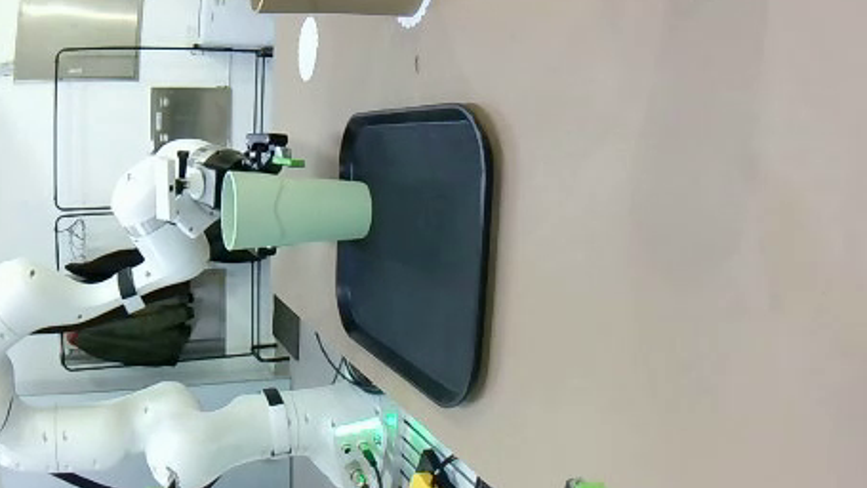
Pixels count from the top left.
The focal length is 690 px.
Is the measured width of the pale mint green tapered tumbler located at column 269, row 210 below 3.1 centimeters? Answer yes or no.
No
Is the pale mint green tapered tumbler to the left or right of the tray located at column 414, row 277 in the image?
left
